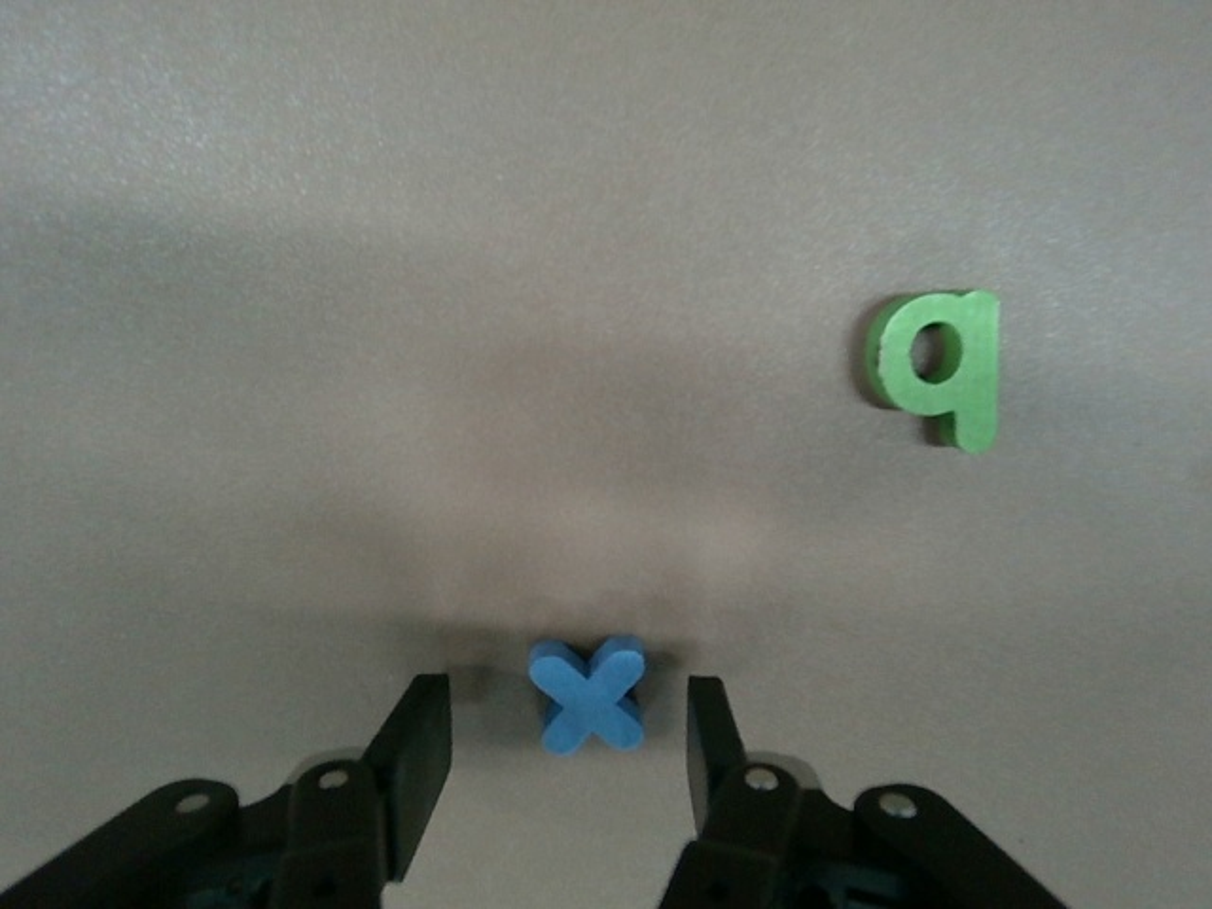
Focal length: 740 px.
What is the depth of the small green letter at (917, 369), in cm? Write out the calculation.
Real size: about 2.5 cm
Endpoints: (867, 368), (996, 371)
Size in pixels = sqrt((996 - 867)^2 + (371 - 368)^2) = 129 px
Depth = focal length * real size / size in pixels = 740 * 2.5 / 129 = 14.3 cm
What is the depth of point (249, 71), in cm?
12.9
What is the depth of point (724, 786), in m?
0.114
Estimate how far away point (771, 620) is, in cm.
16.1
